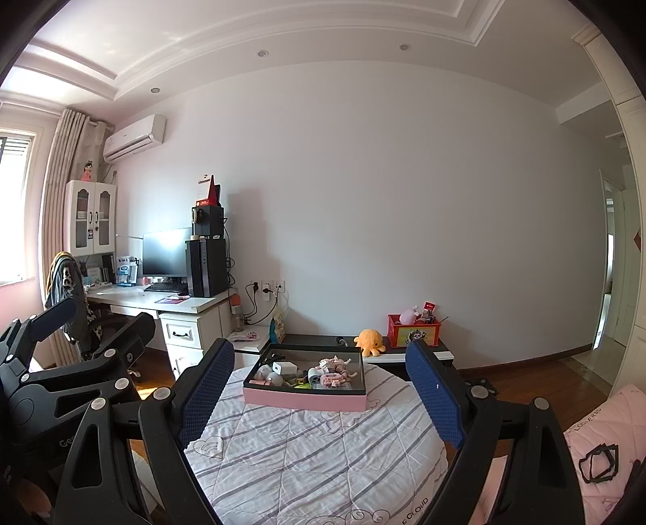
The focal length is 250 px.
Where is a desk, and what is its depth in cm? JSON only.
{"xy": [145, 299], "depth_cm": 140.2}
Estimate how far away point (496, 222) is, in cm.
151.5
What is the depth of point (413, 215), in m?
1.588
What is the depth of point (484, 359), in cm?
164.8
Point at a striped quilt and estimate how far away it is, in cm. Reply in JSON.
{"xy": [307, 456], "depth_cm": 35.9}
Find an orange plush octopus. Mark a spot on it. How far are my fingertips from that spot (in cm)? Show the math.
Where the fingertips would meet: at (320, 345), depth ≈ 12.9 cm
Orange plush octopus: at (370, 341), depth ≈ 142.0 cm
Ahead = object depth - fingertip depth = 142.0 - 12.9 = 129.1 cm
Right of the fingertips ≈ 30.5 cm
Down from the fingertips ≈ 34.7 cm
Distance = √(ahead² + right² + down²) = √(129.1² + 30.5² + 34.7²) = 137.1 cm
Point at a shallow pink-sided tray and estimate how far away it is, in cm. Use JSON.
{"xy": [305, 400], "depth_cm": 50.1}
